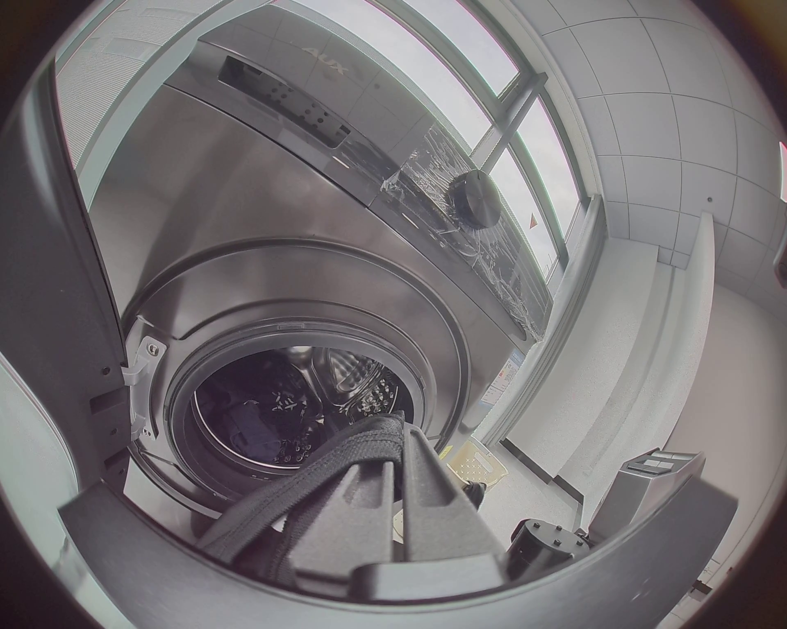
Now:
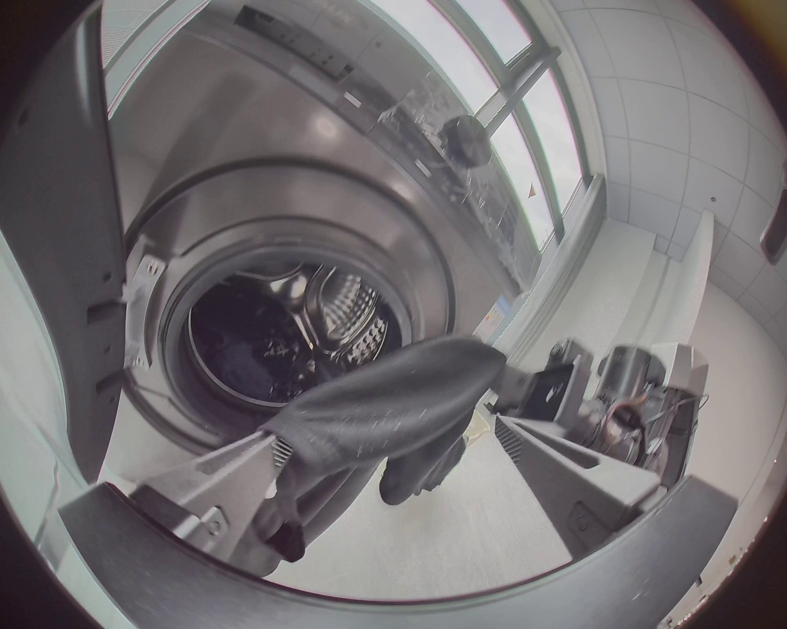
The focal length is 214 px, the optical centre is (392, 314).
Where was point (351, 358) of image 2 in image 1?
[361, 410]
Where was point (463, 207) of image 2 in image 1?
[473, 271]
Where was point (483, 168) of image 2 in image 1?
[493, 227]
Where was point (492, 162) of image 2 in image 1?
[500, 218]
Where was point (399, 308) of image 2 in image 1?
[409, 380]
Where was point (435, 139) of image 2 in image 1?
[442, 203]
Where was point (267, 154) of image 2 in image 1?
[263, 235]
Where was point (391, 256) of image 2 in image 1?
[400, 330]
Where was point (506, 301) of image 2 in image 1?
[520, 354]
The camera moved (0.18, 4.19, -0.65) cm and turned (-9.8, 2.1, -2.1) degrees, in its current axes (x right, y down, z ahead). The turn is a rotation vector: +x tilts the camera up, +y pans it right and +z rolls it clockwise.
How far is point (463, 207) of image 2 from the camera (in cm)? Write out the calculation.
Match in image 1: (473, 271)
Lens distortion: too large to triangulate
Estimated depth ≈ 22.2 cm
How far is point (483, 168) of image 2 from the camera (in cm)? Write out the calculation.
Match in image 1: (493, 227)
Lens distortion: too large to triangulate
Estimated depth ≈ 21.2 cm
